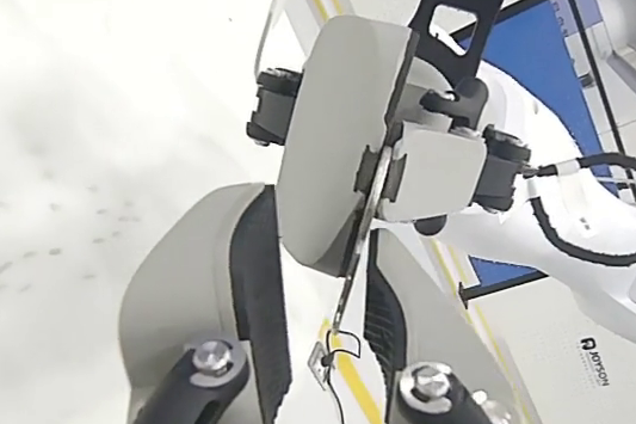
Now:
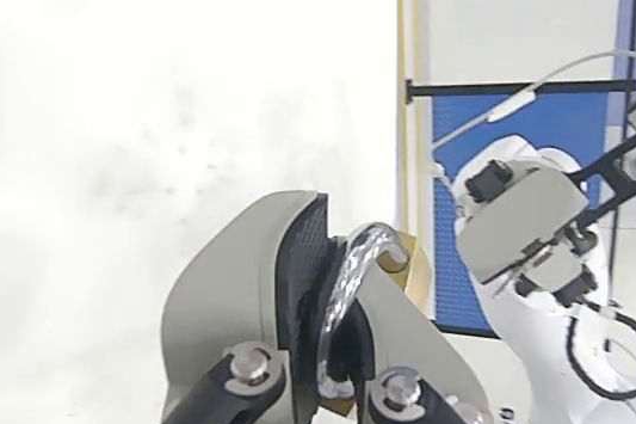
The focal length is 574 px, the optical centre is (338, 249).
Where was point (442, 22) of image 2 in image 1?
[366, 6]
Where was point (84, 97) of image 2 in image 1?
out of view
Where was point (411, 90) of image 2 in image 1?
hidden
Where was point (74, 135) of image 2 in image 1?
out of view
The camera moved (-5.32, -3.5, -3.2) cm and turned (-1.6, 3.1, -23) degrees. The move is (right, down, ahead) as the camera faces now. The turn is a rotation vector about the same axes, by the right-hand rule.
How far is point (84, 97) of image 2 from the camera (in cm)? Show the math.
In image 1: out of view, so can't triangulate
Depth by eye ≈ 24.6 cm
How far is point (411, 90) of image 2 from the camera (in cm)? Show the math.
In image 1: hidden, so can't triangulate
Depth by eye ≈ 316.3 cm
